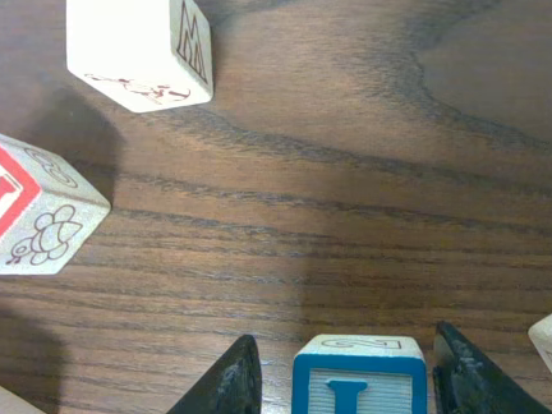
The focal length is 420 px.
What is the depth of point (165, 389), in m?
0.127
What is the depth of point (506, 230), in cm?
12.3
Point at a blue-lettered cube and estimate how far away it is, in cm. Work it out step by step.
Pixel: (359, 372)
Opposite edges: (293, 391), (426, 391)
Size in the image = 426 - 293 = 133 px
True size: about 2.6 cm
Depth = focal length * true size / size in the image = 420 * 2.6 / 133 = 8.2 cm
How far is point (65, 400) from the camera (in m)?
0.130
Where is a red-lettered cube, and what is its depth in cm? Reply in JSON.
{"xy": [19, 210], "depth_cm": 10.8}
